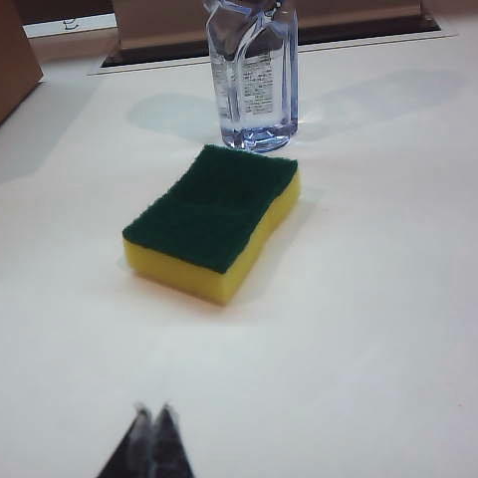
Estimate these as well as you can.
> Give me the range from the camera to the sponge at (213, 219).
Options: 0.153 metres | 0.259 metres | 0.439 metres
0.259 metres
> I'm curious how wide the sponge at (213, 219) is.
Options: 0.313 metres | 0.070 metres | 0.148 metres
0.070 metres
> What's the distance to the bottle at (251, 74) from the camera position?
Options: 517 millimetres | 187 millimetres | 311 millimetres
311 millimetres
